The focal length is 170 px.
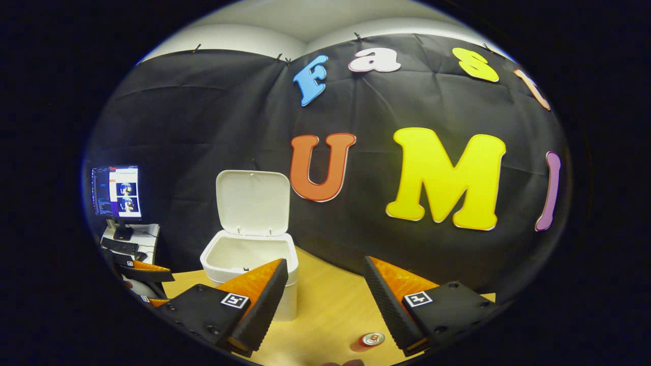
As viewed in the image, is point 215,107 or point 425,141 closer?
point 425,141

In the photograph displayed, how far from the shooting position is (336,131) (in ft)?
1.801

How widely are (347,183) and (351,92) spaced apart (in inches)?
15.75

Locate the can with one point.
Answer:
(372, 339)

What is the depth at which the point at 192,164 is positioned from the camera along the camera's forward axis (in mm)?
696

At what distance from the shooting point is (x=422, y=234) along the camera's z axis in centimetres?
38.7

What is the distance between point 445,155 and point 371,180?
24.1 cm

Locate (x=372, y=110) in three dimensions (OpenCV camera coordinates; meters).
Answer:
(0.152, -0.297, 0.470)

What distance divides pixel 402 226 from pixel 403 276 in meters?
0.368

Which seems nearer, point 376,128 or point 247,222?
point 247,222

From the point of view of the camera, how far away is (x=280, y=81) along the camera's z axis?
0.775m

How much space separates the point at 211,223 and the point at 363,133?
3.201 feet

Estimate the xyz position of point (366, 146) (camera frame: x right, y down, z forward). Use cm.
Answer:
(12.8, -14.9, 48.7)

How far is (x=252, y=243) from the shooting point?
352mm

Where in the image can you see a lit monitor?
(117,192)

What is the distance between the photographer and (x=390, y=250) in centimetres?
44.7

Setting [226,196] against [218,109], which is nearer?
[226,196]

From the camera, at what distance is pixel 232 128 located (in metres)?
0.687

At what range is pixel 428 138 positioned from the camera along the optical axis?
0.370 metres

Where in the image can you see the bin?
[244, 264]
